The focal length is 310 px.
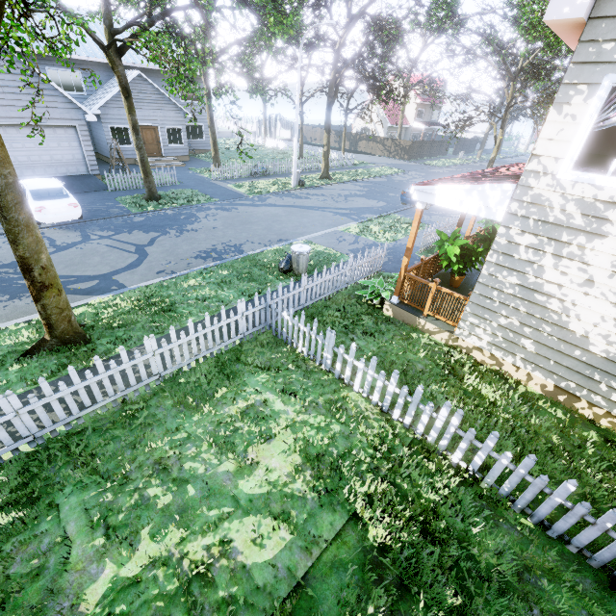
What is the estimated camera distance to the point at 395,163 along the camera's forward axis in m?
36.2

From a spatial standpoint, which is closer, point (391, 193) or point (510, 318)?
point (510, 318)

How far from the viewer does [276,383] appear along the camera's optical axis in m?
6.33

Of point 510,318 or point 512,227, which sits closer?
point 512,227

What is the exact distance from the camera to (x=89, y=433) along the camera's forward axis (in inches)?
205

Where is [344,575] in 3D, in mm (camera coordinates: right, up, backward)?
(450, -3332, -3842)

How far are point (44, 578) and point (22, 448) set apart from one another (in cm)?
223

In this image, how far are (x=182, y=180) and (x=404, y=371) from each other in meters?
20.1

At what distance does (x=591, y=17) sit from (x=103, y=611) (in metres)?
9.80

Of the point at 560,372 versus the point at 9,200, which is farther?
the point at 560,372

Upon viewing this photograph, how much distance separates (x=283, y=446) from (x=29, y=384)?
16.7 ft

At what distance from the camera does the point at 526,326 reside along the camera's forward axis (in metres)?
6.36

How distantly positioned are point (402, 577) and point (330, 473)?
148 cm

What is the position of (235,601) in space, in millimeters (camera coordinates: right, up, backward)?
(-832, -3355, -3525)

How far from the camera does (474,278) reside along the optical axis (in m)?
10.3

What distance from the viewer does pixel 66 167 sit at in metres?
17.1

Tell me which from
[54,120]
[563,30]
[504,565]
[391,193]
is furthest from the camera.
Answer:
[391,193]

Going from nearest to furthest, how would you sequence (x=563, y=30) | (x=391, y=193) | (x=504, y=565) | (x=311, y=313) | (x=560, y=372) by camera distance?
1. (x=504, y=565)
2. (x=563, y=30)
3. (x=560, y=372)
4. (x=311, y=313)
5. (x=391, y=193)

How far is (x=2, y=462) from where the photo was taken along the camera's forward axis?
4.72 m

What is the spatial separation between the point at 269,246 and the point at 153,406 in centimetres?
845

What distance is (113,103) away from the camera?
21.1 meters

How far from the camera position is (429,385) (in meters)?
6.48

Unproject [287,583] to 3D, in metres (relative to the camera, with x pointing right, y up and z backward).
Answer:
(-0.25, -3.30, -3.68)
